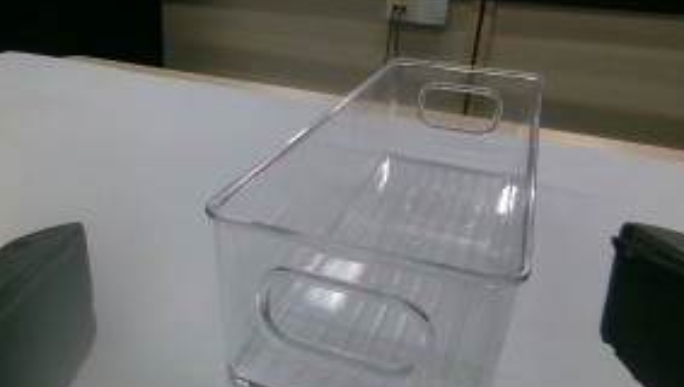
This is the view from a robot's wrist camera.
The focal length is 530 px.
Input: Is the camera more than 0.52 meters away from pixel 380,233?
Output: Nope
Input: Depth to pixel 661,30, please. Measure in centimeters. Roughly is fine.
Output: 137 centimeters
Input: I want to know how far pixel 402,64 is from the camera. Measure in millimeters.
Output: 374 millimeters
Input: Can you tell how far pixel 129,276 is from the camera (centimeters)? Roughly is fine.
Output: 25 centimeters
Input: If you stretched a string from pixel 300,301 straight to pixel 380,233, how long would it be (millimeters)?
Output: 83 millimeters
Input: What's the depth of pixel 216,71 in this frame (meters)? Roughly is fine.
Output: 1.79 meters
